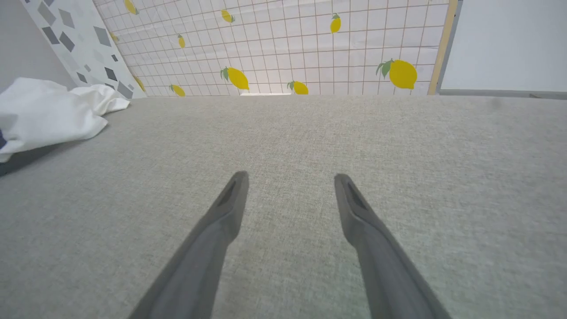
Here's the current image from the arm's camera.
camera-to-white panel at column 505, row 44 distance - 26 inches
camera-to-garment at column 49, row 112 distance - 9 inches
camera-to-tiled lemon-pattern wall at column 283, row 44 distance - 29 inches
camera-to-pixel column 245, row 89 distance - 36 inches
